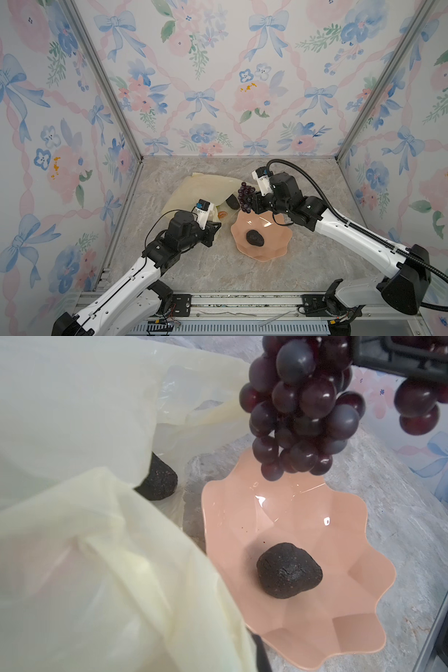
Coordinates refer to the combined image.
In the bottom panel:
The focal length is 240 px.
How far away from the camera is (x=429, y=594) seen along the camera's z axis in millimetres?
376

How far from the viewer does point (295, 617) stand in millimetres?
263

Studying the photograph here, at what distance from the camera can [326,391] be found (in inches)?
4.57

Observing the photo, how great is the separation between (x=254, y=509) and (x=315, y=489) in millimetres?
109

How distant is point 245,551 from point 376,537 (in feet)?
0.863

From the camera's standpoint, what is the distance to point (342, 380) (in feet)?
0.407

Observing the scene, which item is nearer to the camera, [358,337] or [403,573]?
[358,337]

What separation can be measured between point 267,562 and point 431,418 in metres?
0.187

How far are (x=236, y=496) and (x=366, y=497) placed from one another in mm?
299

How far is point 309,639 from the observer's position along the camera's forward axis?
236mm

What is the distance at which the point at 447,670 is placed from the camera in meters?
0.314

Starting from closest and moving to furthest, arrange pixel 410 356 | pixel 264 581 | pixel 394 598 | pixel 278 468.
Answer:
pixel 410 356 → pixel 278 468 → pixel 264 581 → pixel 394 598

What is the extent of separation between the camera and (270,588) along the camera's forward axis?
0.839ft

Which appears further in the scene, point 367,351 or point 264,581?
point 264,581

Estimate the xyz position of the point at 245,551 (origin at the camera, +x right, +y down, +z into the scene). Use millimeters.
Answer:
(29, 55, 302)

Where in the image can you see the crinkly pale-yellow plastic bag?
(19, 414)

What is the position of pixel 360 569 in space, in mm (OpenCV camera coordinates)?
(186, 83, 311)

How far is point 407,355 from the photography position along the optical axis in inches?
3.69
